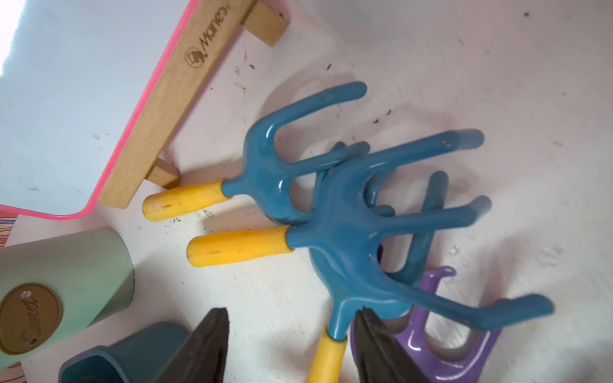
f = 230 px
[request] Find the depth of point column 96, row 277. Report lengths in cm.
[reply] 23.6
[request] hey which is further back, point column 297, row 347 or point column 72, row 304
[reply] point column 72, row 304
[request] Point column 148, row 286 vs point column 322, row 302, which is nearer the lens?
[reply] point column 322, row 302
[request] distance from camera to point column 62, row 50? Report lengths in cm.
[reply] 12.4
